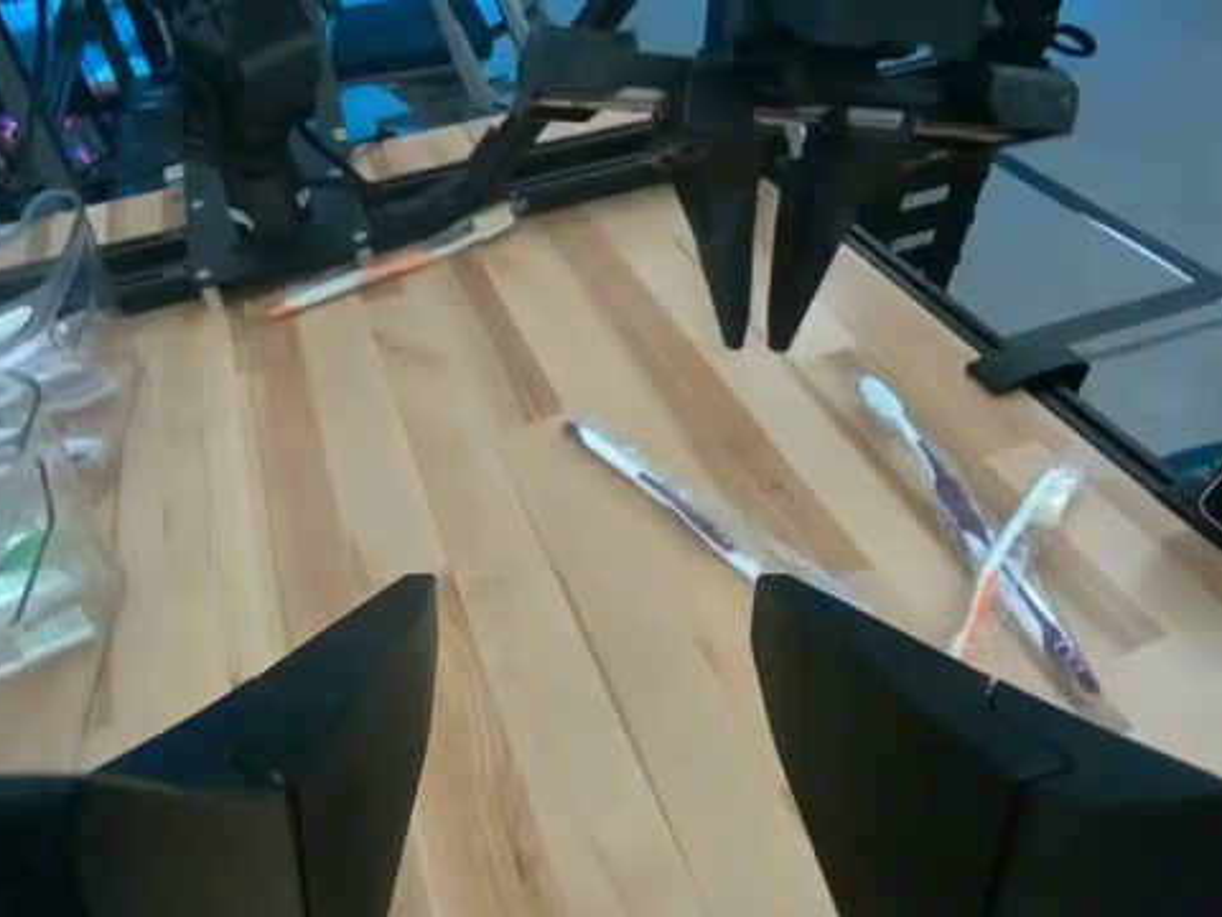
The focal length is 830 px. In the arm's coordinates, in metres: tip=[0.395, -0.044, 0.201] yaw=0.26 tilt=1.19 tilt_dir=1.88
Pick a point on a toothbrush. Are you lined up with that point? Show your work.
Toothbrush: at (1029, 612)
Spot straight below the gripper: below the picture
Error right in the picture ≈ 0.168 m
Error up in the picture ≈ 0.143 m
Picture right, in the arm's axes = (cos(yaw), sin(yaw)) = (cos(0.26), sin(0.26)) = (0.966, 0.257)
Picture up, in the arm's axes = (-sin(yaw), cos(yaw)) = (-0.257, 0.966)
Move = error right × picture right + error up × picture up = 0.168 × (0.966, 0.257) + 0.143 × (-0.257, 0.966) = (0.126, 0.181) m
Target = tip + move = (0.395, -0.044) + (0.126, 0.181) = (0.521, 0.137) m
Length of the move = √(0.126² + 0.181²) = 0.221 m
Lined up (within 0.02 m)? 0.221 ≥ 0.02, so no
